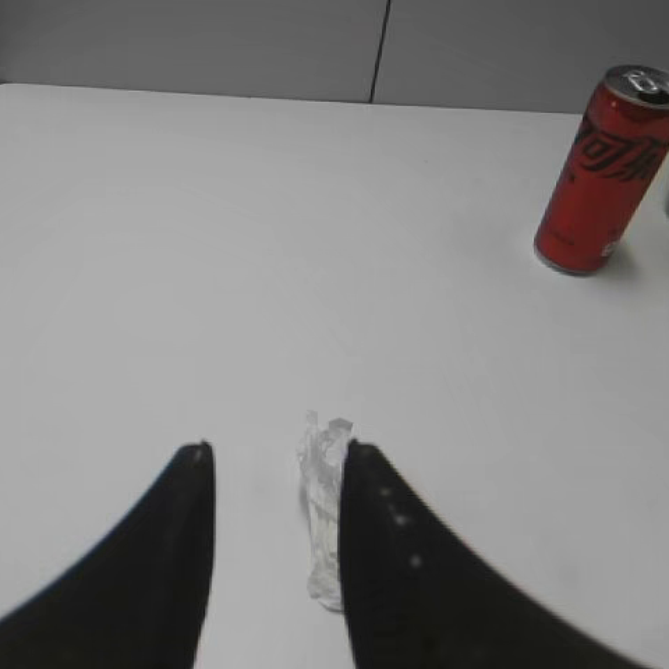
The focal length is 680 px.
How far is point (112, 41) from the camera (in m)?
0.65
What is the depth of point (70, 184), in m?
0.57
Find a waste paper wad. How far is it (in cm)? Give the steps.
Pixel: (325, 517)
Edge pixels: (316, 600), (327, 423)
Span in the image = √((327 - 316)² + (600 - 423)²) = 177 px
Actual span ≈ 10.5 cm
Distance from the camera = focal length · actual span / span in the image = 680 · 10.5 / 177 = 40.3 cm
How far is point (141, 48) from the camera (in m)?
0.65
